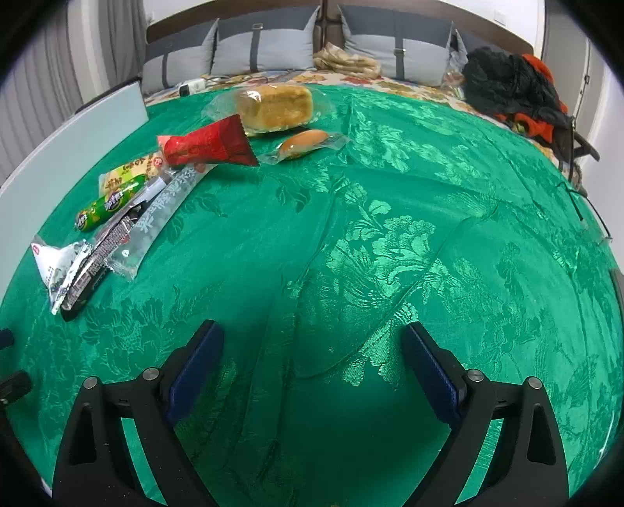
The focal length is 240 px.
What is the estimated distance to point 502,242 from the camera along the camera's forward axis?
0.15 metres

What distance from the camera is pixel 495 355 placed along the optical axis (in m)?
0.10

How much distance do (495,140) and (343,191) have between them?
359 mm

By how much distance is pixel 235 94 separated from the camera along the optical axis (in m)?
0.20

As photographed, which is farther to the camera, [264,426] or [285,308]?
[285,308]

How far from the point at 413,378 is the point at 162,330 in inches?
5.38

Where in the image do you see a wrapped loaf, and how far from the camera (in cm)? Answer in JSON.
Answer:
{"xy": [274, 106], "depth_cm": 20.6}

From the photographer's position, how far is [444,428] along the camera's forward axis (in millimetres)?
81

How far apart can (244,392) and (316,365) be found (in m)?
0.04

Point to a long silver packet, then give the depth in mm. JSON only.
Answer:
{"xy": [161, 218], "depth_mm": 154}

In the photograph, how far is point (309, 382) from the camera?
0.10 meters

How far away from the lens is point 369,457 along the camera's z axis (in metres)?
0.08

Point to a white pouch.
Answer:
(54,269)

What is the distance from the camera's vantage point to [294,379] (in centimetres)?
10.1

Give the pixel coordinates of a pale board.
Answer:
(66, 164)

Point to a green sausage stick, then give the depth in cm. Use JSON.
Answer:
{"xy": [109, 202], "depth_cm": 16.4}

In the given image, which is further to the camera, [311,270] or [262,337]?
[311,270]

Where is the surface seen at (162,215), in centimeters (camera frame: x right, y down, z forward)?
(-11.0, -3.3, 15.4)

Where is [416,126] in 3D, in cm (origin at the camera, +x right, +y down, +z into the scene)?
(15.4, -19.0, 28.2)

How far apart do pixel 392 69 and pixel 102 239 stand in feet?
4.08

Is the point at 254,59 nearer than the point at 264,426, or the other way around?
the point at 264,426

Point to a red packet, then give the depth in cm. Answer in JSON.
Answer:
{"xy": [208, 146], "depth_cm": 15.2}

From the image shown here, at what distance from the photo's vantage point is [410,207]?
170mm
